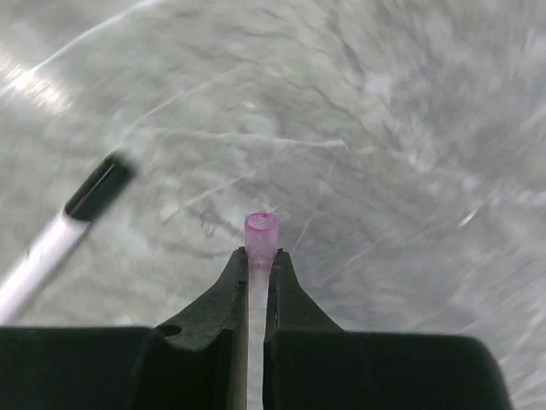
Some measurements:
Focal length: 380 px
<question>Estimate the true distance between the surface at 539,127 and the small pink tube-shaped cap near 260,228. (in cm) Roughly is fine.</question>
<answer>About 15 centimetres.</answer>
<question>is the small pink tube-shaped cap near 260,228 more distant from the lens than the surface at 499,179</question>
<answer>Nope.</answer>
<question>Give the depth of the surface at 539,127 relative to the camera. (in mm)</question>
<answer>About 185 millimetres.</answer>
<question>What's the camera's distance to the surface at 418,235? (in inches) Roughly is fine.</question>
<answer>About 8 inches.</answer>
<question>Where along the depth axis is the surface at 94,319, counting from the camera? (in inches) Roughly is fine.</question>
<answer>About 7 inches.</answer>
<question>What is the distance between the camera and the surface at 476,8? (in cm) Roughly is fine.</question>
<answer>About 16 centimetres.</answer>
